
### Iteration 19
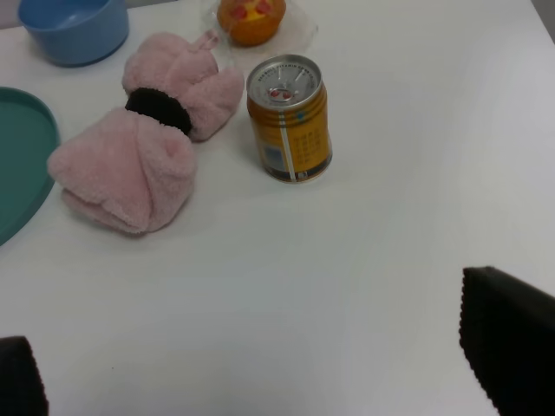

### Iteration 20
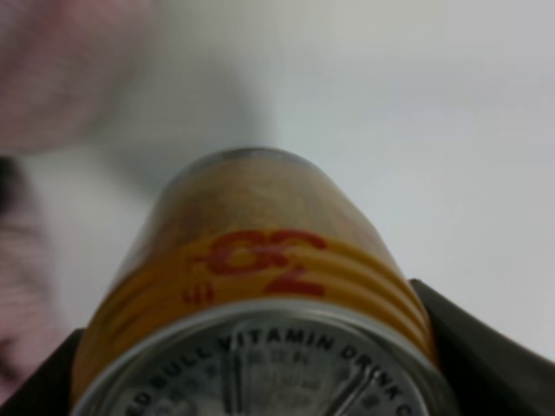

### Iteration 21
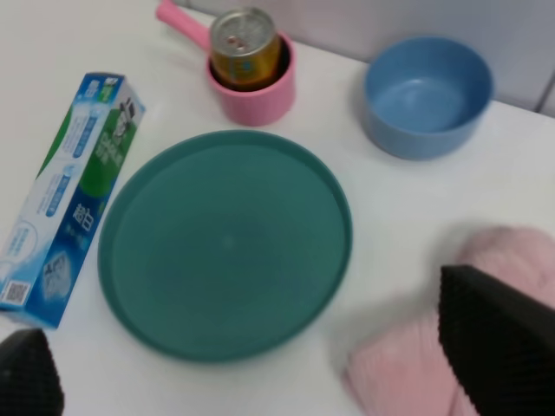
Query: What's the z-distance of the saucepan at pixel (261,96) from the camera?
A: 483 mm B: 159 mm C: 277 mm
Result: A
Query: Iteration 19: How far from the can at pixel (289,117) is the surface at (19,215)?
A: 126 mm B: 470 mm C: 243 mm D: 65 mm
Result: C
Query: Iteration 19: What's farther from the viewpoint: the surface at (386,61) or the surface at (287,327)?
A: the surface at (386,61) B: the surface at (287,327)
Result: A
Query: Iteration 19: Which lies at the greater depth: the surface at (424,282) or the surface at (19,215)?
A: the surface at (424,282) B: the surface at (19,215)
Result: B
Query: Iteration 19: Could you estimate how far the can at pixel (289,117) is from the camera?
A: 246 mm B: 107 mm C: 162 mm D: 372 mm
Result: D
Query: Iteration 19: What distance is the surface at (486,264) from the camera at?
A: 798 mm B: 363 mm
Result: B
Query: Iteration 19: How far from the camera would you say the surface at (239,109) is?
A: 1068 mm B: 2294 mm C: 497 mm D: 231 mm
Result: C
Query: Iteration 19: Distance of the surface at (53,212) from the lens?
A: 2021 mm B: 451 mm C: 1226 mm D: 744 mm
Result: B
